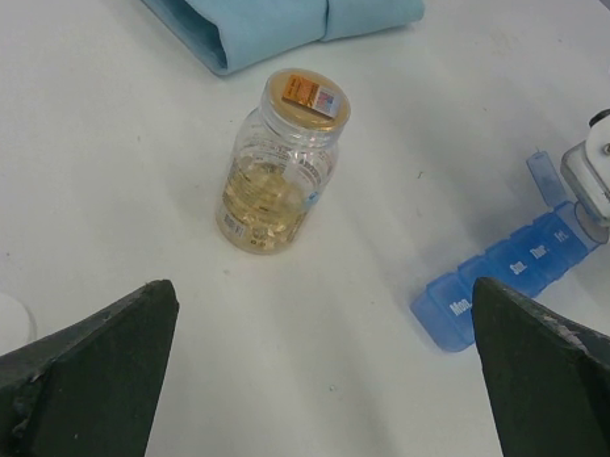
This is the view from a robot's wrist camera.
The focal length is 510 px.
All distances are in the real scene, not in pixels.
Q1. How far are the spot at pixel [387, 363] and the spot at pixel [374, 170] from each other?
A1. About 0.139 metres

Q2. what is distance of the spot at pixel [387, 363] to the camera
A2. About 0.270 metres

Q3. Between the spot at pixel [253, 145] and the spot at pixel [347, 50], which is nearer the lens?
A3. The spot at pixel [253, 145]

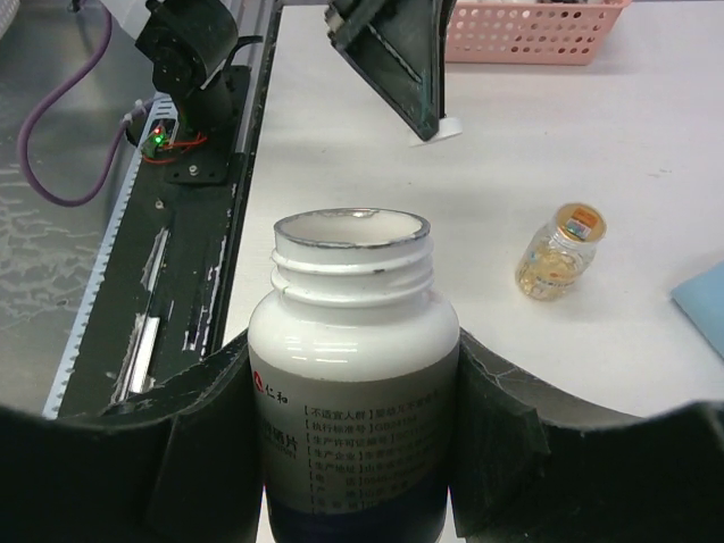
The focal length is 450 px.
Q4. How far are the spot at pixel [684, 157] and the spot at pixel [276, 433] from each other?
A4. About 0.576 metres

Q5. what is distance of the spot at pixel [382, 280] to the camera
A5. About 0.088 metres

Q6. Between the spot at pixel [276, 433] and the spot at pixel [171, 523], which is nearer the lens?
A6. The spot at pixel [171, 523]

